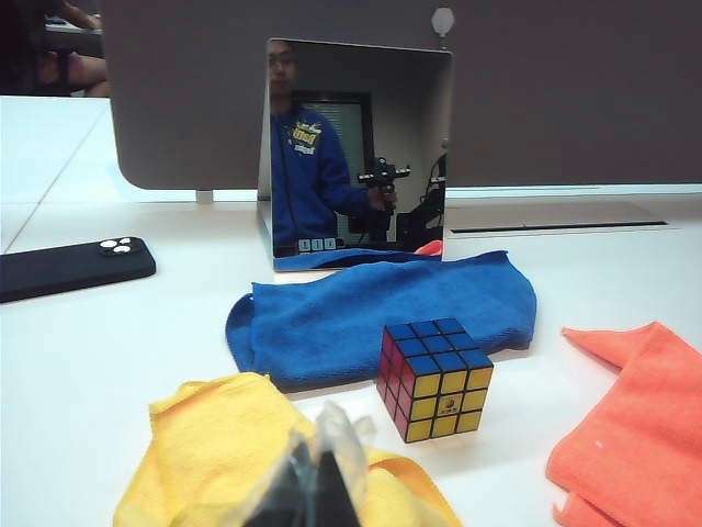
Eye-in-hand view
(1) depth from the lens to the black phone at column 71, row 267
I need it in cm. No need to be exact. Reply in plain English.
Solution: Roughly 49 cm.
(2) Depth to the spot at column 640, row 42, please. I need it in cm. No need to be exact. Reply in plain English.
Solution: That's 75 cm.
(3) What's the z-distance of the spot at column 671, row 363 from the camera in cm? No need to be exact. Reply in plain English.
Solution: I'd say 38 cm.
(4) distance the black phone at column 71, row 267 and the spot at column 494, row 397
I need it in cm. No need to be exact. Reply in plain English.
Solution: I'd say 41 cm.
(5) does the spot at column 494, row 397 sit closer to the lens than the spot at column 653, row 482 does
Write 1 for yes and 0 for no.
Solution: 0
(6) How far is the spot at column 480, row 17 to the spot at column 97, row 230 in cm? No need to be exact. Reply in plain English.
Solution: I'd say 56 cm.
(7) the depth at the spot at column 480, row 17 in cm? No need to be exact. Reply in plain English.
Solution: 67 cm or so.
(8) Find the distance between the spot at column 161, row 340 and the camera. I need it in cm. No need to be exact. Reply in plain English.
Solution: The depth is 41 cm.
